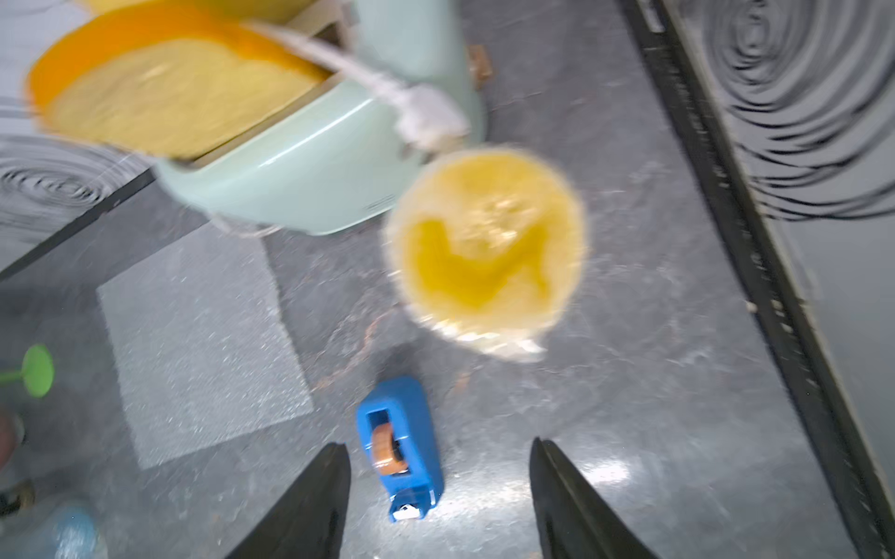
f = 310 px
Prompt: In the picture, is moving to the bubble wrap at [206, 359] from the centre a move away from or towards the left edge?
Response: Towards

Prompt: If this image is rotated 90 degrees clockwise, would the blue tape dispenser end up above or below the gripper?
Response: Above

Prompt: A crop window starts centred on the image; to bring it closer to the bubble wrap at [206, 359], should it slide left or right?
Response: Left

